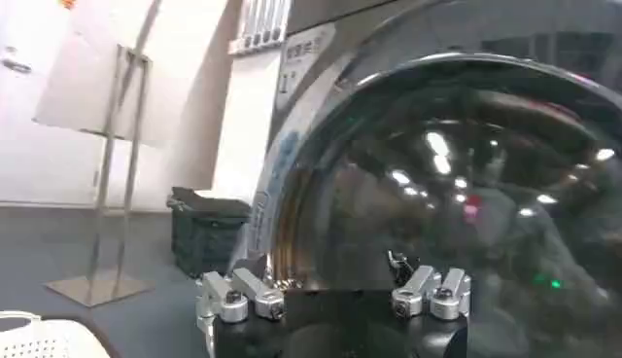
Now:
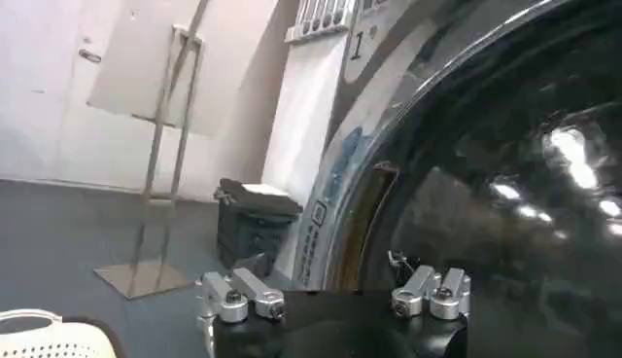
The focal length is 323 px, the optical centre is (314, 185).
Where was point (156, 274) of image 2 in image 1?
[114, 283]
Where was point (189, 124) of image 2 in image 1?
[139, 136]
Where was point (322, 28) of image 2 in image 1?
[262, 43]
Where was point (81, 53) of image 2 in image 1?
[5, 62]
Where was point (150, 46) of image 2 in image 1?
[96, 63]
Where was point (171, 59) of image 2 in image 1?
[119, 75]
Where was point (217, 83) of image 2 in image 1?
[165, 96]
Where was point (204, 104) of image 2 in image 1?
[153, 117]
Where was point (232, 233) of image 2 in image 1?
[188, 238]
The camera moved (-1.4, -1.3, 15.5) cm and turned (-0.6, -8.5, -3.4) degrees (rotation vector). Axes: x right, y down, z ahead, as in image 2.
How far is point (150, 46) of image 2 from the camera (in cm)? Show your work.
Match in image 1: (96, 63)
Lens distortion: small
Corrected for the turn = (96, 63) rotated by (0.6, 8.5, 3.4) degrees = (166, 59)
Disparity in x = 166 - 150 = 16 px
Pixels from centre = 166 - 314 = -148 px
Depth = (focal length * move right - pixels from centre * move ahead) / disparity = (323 * (-1.4) - (-148) * 15.5) / 16 = (-452.2 - (-2294)) / 16 = 1841.8 / 16 = 115.1 cm
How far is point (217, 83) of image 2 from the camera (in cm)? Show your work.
Match in image 1: (165, 96)
Lens distortion: small
Corrected for the turn = (165, 96) rotated by (0.6, 8.5, 3.4) degrees = (225, 90)
Disparity in x = 225 - 217 = 8 px, too small to triangulate
Estimated depth ~ 137.4 cm
